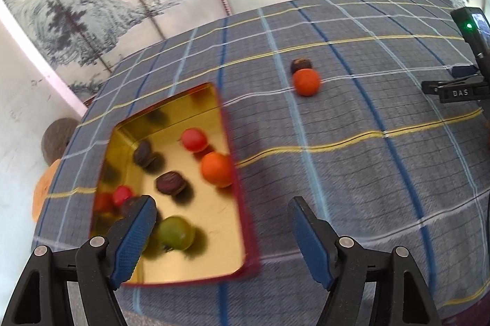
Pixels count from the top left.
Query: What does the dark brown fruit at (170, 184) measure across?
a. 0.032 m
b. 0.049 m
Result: a.
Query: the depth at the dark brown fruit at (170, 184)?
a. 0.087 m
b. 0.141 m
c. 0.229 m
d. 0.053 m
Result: c.
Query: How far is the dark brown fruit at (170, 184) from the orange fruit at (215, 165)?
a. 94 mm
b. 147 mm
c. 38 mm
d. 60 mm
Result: d.
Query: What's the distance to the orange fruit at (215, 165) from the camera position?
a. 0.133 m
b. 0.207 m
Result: b.
